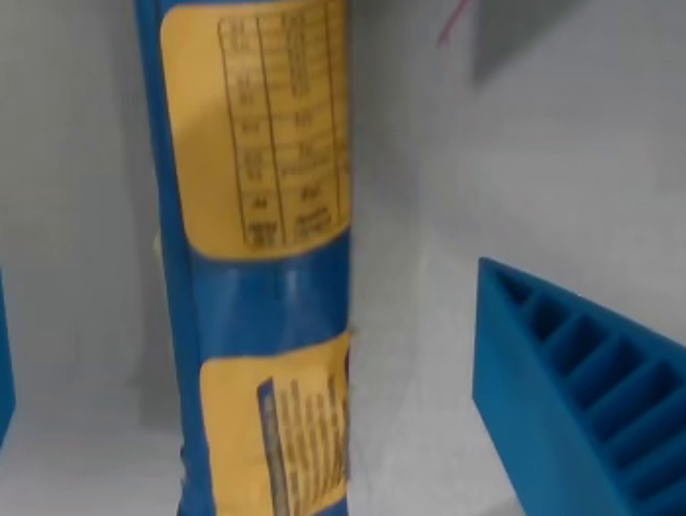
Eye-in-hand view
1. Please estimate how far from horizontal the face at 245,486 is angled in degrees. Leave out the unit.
4
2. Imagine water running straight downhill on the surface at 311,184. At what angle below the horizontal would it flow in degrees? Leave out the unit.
24
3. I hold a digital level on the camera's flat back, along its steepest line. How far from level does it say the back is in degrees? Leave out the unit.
25
